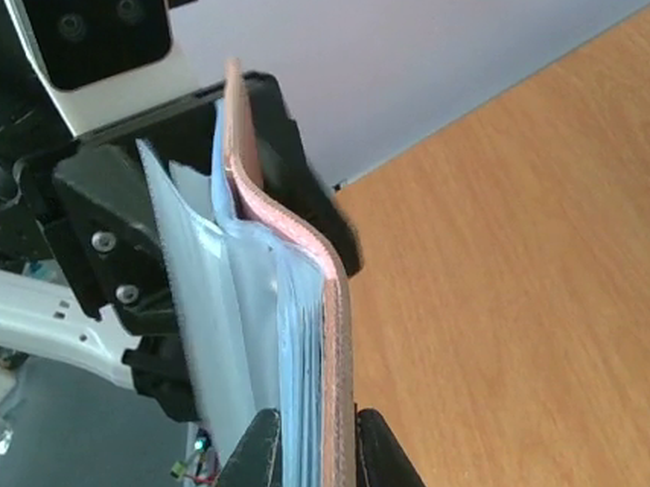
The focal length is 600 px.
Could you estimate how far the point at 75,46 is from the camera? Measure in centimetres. I'd say 17.6 centimetres.
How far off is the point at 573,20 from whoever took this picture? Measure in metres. Maybe 0.659 metres.
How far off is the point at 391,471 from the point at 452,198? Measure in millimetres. Best guess: 536 millimetres.
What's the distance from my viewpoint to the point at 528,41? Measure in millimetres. The point at 528,41 sits about 672 millimetres away.
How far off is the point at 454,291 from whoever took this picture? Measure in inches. The depth is 20.6 inches.
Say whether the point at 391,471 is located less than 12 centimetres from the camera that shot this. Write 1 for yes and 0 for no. 1
